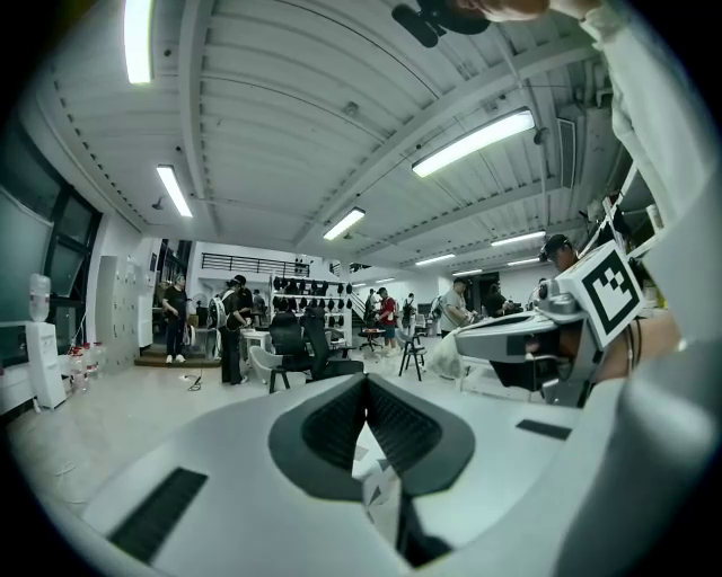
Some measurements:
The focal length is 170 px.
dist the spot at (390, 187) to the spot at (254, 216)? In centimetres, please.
That's roughly 253.7cm.
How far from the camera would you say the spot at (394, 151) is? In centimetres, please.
144.9cm or so.
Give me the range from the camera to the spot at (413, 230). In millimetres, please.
That's 3533mm.
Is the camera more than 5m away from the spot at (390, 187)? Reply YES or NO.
NO
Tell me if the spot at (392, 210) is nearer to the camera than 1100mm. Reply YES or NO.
NO
